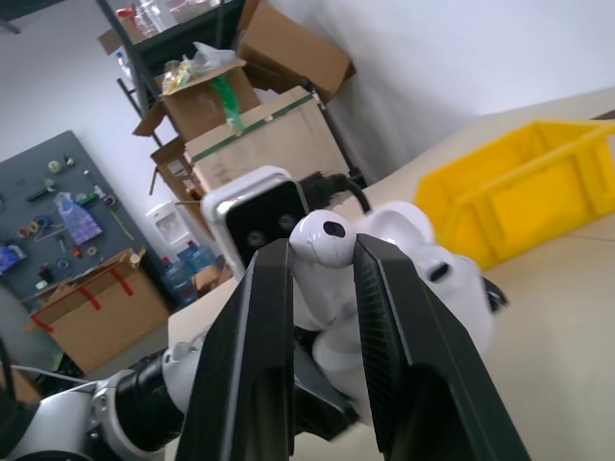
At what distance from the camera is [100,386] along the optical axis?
0.917 feet

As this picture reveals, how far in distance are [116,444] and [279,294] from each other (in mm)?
250

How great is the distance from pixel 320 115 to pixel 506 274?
0.819m

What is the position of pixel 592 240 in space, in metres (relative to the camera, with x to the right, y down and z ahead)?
(0.248, 0.010, 0.319)

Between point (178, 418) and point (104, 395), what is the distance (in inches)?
2.35

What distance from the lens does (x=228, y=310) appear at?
0.227ft

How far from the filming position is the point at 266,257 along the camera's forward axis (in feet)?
0.270

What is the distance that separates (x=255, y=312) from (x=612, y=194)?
0.391m

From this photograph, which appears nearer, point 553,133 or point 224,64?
point 553,133

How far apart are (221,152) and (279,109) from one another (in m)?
0.194

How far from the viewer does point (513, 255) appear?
35.1 centimetres

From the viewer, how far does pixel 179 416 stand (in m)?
0.248

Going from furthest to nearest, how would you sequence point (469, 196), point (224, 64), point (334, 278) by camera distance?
point (224, 64) > point (469, 196) > point (334, 278)

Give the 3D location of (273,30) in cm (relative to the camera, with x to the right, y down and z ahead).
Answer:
(-7.2, -52.3, 99.3)

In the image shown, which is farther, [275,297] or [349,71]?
[349,71]

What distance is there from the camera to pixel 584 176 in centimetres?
32.8

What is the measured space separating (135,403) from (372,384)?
23.8 centimetres

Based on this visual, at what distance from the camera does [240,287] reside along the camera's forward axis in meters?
0.074

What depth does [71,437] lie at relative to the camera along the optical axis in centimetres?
25.2

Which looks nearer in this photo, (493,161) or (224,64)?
(493,161)

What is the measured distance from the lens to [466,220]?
0.340 metres

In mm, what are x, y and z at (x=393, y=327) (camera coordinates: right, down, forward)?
(16, 17, 64)

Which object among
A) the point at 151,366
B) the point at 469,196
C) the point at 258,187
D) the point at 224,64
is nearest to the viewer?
the point at 258,187
